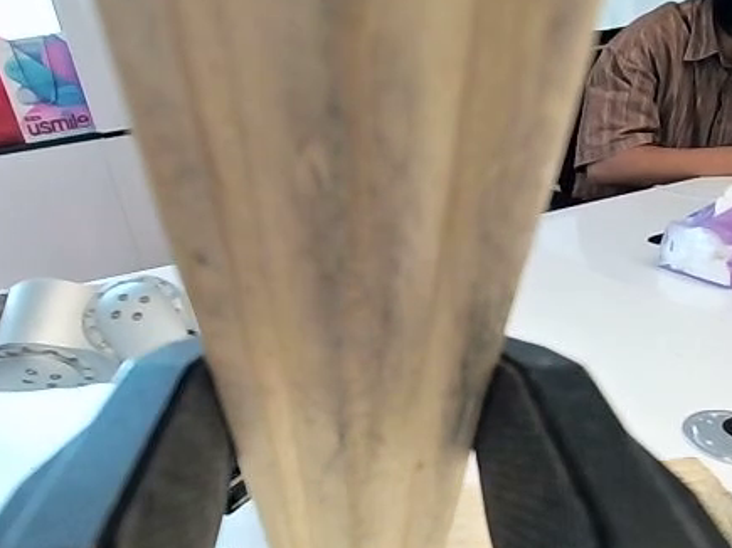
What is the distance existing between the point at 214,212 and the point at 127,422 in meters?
0.029

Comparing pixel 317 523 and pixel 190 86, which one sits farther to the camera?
pixel 317 523

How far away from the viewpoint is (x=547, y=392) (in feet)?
0.222

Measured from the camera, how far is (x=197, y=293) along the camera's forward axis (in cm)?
6.6

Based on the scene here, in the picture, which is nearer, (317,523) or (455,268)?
(455,268)

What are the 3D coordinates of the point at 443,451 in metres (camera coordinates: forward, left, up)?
(0.083, -0.013, -0.029)

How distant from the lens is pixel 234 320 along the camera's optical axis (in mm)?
67

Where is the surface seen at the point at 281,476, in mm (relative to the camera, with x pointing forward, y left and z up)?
(83, 14, -34)

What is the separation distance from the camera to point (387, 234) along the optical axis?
63 mm

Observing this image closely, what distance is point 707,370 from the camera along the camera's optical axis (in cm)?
42.0

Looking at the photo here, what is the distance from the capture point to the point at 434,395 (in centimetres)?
7.5

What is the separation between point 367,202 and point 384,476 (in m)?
0.047

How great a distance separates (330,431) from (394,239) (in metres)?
0.032

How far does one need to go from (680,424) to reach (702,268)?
28.4 centimetres

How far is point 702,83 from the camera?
1035 millimetres

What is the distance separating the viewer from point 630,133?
1.056 metres

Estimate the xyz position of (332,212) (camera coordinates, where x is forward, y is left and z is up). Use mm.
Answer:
(62, 4, 7)

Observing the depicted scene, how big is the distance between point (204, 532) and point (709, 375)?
452 mm

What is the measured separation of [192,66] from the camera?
0.054 m

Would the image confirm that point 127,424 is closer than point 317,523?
Yes
